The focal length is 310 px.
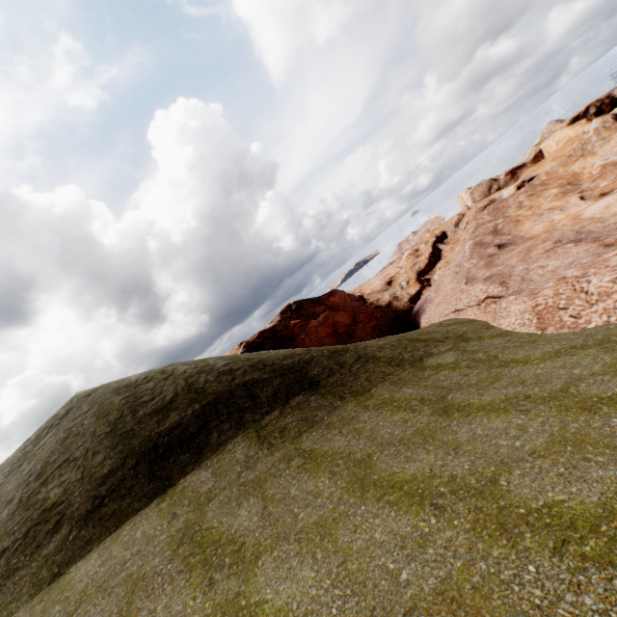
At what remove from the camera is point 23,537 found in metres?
9.29

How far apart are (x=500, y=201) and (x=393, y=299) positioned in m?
15.1

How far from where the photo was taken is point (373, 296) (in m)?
44.6

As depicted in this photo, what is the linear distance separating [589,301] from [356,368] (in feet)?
27.5

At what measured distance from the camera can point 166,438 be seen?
1127cm

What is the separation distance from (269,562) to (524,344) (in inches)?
402

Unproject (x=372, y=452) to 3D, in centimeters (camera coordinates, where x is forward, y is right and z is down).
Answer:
(749, 156, 350)

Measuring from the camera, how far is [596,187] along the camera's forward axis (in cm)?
2236

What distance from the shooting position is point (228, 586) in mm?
5320

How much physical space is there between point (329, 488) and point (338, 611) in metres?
3.01

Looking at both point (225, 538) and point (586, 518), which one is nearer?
point (586, 518)

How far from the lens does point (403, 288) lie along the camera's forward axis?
40.3 meters

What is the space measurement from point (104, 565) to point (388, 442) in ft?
24.5

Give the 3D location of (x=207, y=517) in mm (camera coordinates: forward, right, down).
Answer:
(7527, -2458, 5093)

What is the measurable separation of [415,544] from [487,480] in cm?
163

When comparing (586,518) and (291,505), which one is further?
(291,505)

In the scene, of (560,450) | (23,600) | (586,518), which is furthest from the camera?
(23,600)

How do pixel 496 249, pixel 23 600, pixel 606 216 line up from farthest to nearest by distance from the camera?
pixel 496 249 > pixel 606 216 > pixel 23 600

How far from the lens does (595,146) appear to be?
1118 inches

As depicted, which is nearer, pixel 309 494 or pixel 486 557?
pixel 486 557

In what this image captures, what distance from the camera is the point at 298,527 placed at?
598 cm

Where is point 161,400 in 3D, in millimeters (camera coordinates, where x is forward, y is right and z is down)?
(13328, -6352, 3978)

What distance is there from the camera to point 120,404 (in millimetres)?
13680
